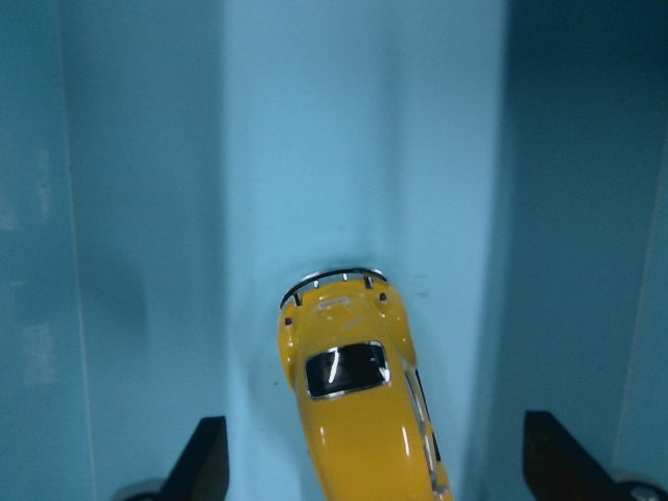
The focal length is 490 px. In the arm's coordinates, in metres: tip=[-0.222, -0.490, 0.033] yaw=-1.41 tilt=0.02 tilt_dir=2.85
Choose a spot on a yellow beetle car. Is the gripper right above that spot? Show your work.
Yellow beetle car: pixel (349, 359)
Going straight down, the gripper lands at: (371, 425)
Gap right in the image ≈ -0.007 m
Gap up in the image ≈ 0.023 m
Image right, in the arm's axes = (cos(yaw), sin(yaw)) = (cos(-1.41), sin(-1.41)) = (0.160, -0.987)
Image up, in the arm's axes = (-sin(yaw), cos(yaw)) = (0.987, 0.160)
Move = gap right × image right + gap up × image up = -0.007 × (0.160, -0.987) + 0.023 × (0.987, 0.160) = (0.022, 0.011) m
Goal = tip + move = (-0.222, -0.490) + (0.022, 0.011) = (-0.200, -0.479) m
Length of the move = √(0.022² + 0.011²) = 0.025 m
Lined up (within 0.02 m)? 0.025 ≥ 0.02, so no
